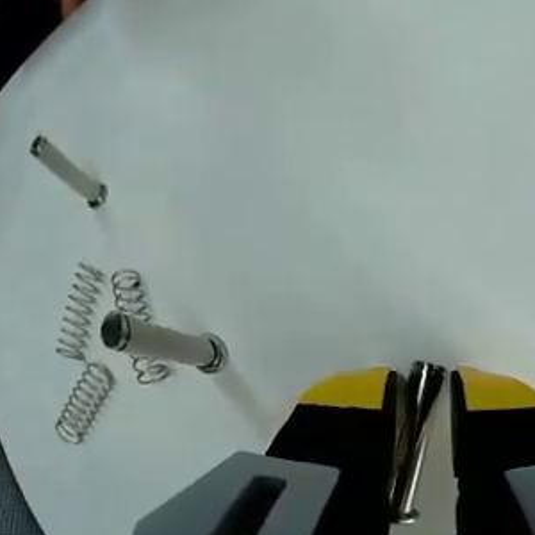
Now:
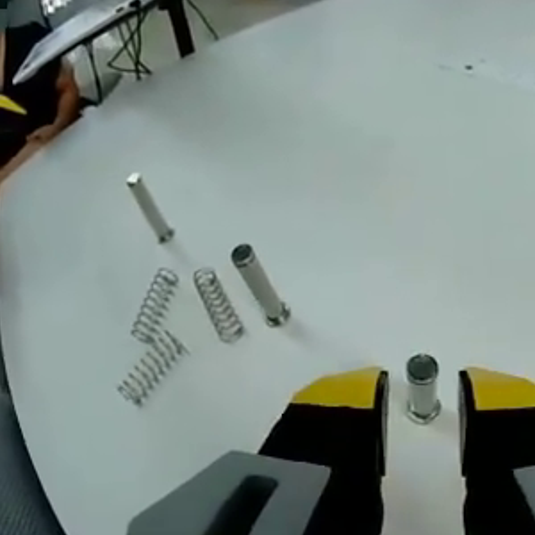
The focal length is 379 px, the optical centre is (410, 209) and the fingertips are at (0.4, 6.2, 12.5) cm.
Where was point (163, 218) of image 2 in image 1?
[90, 178]
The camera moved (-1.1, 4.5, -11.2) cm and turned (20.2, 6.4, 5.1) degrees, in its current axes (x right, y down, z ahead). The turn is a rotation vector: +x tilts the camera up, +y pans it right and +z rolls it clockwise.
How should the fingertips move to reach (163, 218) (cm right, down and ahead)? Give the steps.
Same point in image 1: (90, 178)
Lens distortion: too large to triangulate
Depth by eye ≈ 24.3 cm
Right of the camera ≈ -18.7 cm
Down from the camera ≈ 0.7 cm
From the fingertips = (right, down, depth) - fingertips = (-18.7, 0.7, 24.3) - (0.4, 6.2, 12.5) = (-19.1, -5.5, 11.8) cm
Is that point where the fingertips would close? no
